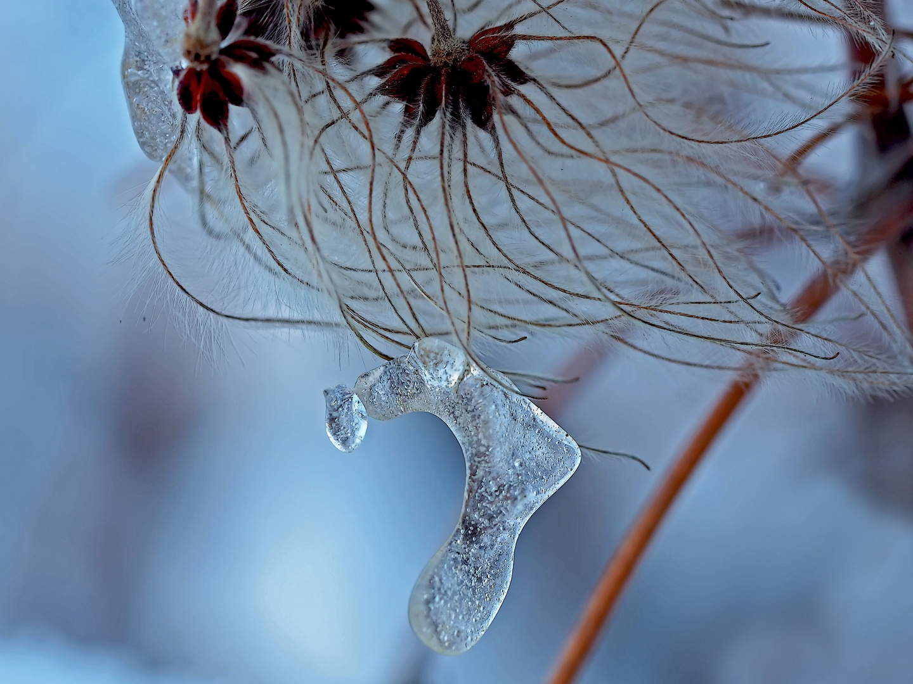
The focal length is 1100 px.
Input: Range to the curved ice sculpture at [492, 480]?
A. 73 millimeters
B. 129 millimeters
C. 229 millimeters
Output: A. 73 millimeters
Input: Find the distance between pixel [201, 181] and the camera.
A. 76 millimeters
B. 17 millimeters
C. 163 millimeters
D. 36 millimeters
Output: A. 76 millimeters
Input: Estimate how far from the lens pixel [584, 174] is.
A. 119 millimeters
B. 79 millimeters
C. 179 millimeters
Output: B. 79 millimeters
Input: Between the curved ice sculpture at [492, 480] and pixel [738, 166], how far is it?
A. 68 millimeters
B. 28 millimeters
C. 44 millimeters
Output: B. 28 millimeters
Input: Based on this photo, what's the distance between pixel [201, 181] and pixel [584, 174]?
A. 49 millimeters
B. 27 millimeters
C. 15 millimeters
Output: B. 27 millimeters
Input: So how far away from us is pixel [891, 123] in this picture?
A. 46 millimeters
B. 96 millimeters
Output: B. 96 millimeters
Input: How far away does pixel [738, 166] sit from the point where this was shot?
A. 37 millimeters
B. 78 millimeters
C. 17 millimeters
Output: B. 78 millimeters
